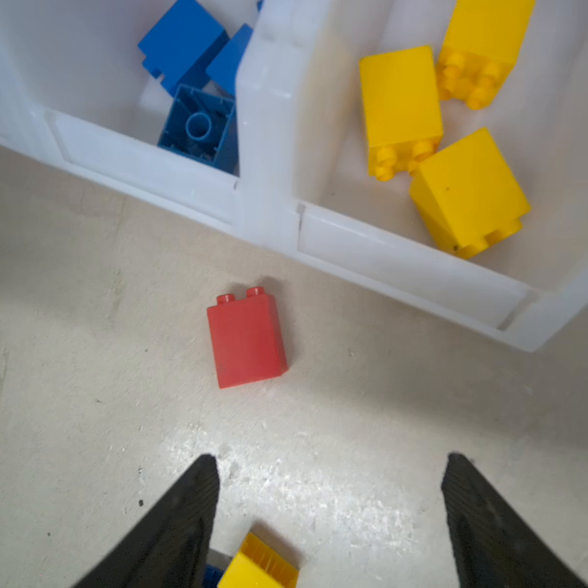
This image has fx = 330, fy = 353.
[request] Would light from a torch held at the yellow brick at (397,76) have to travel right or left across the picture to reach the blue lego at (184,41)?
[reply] left
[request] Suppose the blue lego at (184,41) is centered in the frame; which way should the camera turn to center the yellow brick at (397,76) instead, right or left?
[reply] right
